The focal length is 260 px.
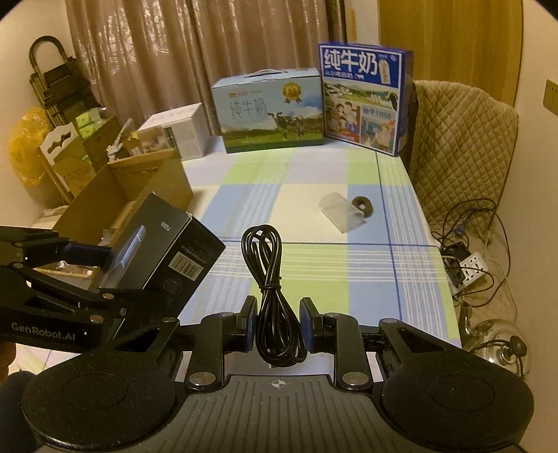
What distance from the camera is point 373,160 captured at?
23.88 inches

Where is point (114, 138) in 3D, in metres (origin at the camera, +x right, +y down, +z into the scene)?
(-0.956, -0.602, 1.210)

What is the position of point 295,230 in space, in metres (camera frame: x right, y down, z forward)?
(0.031, -0.021, 0.476)

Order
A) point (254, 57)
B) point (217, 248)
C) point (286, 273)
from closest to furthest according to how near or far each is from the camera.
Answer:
point (217, 248) < point (286, 273) < point (254, 57)

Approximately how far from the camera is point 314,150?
669 millimetres

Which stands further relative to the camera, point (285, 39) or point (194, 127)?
point (285, 39)

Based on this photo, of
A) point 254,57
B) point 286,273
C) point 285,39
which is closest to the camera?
point 286,273

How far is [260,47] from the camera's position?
4.046ft

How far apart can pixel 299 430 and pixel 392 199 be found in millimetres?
532

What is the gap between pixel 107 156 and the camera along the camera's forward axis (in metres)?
1.159

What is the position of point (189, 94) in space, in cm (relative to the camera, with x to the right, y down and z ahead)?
(-59.7, -99.2, 147.5)

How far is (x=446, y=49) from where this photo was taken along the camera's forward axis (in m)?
0.462

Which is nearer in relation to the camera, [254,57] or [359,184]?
[359,184]

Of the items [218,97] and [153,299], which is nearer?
[153,299]

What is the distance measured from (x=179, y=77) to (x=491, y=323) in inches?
76.83

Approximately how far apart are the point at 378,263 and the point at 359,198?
0.488 feet

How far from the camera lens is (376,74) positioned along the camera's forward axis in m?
0.485

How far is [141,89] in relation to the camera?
55.39 inches

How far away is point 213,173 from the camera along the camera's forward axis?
64.8cm

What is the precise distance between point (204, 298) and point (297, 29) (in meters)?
1.462

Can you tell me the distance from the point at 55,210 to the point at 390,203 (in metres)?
1.785

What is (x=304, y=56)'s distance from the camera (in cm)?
121.6

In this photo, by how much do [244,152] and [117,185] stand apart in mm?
364
